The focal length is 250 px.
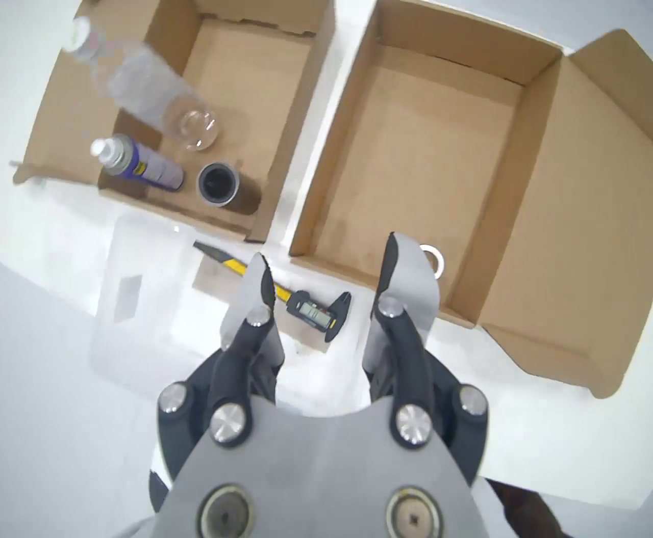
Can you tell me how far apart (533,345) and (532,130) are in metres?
0.234

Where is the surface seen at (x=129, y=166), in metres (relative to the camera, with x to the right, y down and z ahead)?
(-0.218, -0.103, 0.260)

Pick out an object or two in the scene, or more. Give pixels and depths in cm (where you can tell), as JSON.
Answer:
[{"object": "digital caliper", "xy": [310, 305], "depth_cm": 31.6}, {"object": "white ring", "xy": [435, 257]}]

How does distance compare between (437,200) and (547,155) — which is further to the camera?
(437,200)

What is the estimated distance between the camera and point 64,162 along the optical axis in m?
0.315

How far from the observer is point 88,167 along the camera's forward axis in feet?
0.968

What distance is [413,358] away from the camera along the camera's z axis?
0.070m

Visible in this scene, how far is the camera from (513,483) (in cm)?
31.3

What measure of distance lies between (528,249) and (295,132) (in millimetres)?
297

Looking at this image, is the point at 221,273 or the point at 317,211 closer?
the point at 317,211

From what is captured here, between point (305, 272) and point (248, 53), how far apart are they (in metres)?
0.321

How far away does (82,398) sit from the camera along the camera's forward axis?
3.919 ft

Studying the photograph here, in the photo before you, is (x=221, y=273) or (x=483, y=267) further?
(x=221, y=273)

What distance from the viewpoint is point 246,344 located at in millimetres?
78

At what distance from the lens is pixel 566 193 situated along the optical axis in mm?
245

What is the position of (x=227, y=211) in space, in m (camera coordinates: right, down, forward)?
(-0.138, -0.067, 0.341)

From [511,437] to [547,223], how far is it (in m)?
0.290

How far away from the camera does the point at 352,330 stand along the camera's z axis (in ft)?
1.082
